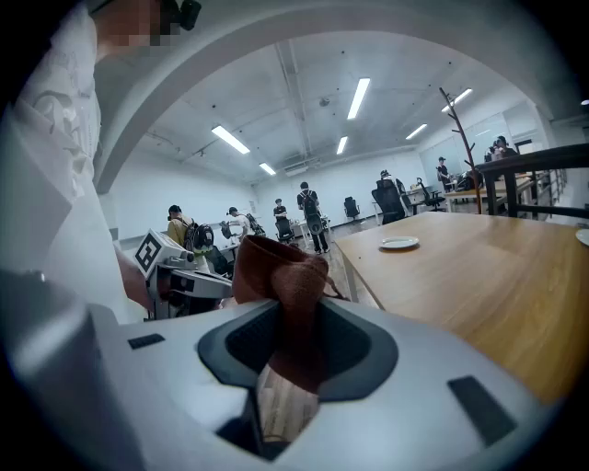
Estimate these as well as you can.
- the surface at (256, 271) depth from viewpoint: 0.11 meters
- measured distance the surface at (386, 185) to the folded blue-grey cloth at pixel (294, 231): not in view
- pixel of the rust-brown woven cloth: (277, 272)
